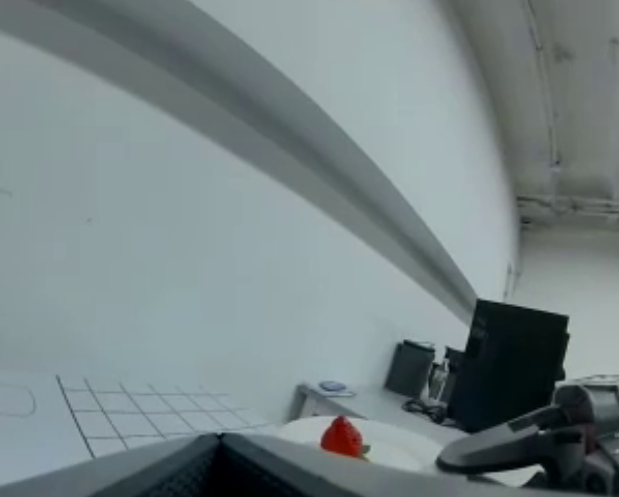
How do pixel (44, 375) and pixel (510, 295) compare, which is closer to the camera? pixel (44, 375)
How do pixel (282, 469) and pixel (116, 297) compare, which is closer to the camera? pixel (282, 469)
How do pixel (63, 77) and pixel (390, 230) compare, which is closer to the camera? pixel (63, 77)
